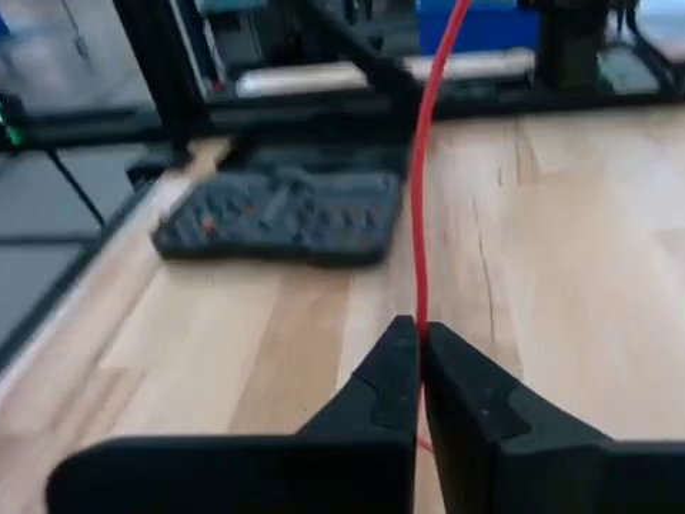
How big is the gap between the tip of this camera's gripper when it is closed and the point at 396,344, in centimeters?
2.2

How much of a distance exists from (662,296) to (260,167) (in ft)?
0.96

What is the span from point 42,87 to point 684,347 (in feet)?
13.44

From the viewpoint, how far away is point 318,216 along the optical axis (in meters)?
0.30

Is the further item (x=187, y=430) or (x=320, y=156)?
(x=320, y=156)

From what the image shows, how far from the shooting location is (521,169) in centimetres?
34.0

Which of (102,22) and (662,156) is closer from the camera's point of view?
(662,156)

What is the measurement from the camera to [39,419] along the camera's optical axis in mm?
234

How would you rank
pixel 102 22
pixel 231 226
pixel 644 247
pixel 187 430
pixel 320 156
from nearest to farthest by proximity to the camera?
pixel 187 430
pixel 644 247
pixel 231 226
pixel 320 156
pixel 102 22

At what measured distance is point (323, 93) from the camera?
18.31 inches

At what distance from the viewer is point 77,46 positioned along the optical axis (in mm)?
4052

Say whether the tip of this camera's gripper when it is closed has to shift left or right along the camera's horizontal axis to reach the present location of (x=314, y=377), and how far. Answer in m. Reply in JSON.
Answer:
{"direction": "left", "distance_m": 0.032}

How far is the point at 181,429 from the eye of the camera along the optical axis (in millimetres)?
216

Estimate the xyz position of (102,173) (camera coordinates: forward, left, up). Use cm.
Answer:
(221.5, 110.4, 38.5)

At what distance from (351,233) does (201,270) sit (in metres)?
0.10

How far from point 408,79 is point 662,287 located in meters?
0.27

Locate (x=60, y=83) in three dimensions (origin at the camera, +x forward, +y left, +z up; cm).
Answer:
(342.9, 199.5, 123.2)

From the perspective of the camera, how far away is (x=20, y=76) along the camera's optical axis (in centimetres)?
368.2

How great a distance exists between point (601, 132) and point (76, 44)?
475.5 cm

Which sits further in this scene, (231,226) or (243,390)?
(231,226)

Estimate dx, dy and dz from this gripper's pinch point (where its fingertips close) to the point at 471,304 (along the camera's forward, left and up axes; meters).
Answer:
(0.136, -0.051, -0.007)

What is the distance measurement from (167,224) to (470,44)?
5.486ft

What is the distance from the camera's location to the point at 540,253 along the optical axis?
0.27 meters

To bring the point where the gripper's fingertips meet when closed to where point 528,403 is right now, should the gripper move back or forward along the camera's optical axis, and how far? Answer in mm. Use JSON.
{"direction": "back", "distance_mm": 43}

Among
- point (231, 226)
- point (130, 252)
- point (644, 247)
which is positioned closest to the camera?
point (644, 247)

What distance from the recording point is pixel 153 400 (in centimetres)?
23.1

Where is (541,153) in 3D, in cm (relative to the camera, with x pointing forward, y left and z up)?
(35.2, -15.6, 8.1)
